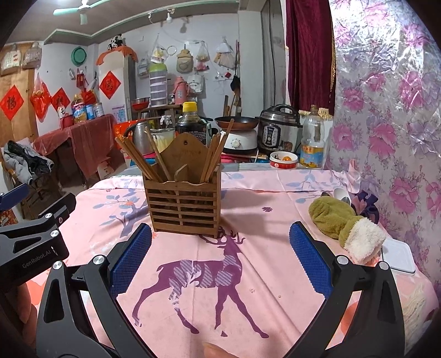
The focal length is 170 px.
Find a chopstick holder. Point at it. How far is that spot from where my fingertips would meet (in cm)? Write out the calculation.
Where the fingertips would meet: pixel (221, 222), depth ≈ 12.9 cm
Chopstick holder: pixel (184, 203), depth ≈ 31.1 cm
Ahead = object depth − fingertip depth = 31.1 − 12.9 = 18.2 cm
Right of the fingertips ≈ -6.8 cm
Down from the fingertips ≈ 1.6 cm
Total distance = √(ahead² + right² + down²) = √(18.2² + (-6.8)² + 1.6²) = 19.5 cm
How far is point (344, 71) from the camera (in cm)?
41.5
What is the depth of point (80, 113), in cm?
124.9
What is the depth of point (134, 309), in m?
0.16
